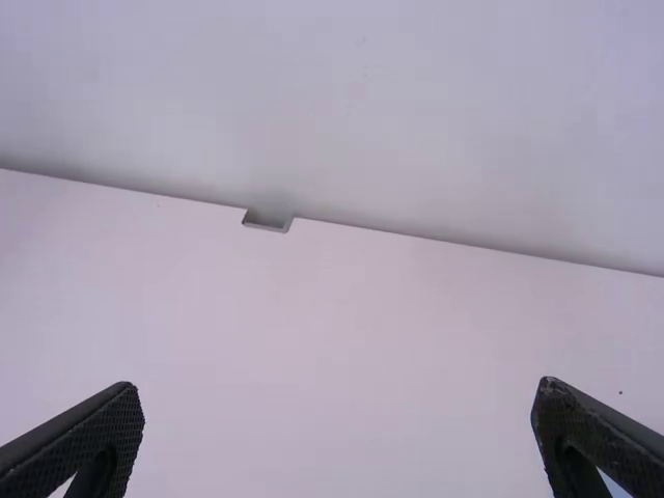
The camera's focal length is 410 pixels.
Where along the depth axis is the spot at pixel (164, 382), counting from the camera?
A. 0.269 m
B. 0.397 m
B. 0.397 m
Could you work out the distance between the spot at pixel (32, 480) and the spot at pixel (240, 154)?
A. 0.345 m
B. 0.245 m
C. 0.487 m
C. 0.487 m
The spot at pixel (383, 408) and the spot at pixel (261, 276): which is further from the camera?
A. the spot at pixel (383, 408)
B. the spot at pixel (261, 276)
B. the spot at pixel (261, 276)
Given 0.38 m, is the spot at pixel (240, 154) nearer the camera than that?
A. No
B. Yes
A. No
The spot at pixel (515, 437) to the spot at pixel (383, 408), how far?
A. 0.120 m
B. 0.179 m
A. 0.120 m
